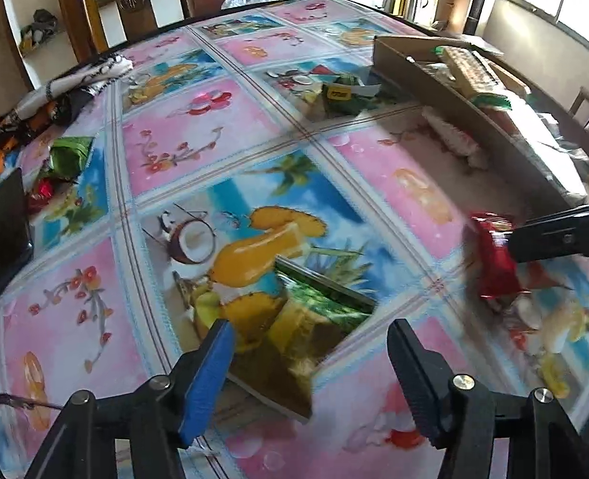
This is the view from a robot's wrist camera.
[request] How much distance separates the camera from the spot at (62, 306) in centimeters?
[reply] 14.7 centimeters
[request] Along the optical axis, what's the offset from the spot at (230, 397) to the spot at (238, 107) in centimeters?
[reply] 12.4 centimeters
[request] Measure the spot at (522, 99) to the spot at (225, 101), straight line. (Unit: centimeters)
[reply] 34.2 centimeters
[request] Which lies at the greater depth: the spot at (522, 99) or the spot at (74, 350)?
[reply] the spot at (522, 99)
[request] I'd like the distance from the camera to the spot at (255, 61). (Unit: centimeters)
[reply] 30.7 centimeters
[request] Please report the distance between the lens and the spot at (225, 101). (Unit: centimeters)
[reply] 25.5 centimeters
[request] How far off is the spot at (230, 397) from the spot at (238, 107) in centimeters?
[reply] 23.3 centimeters
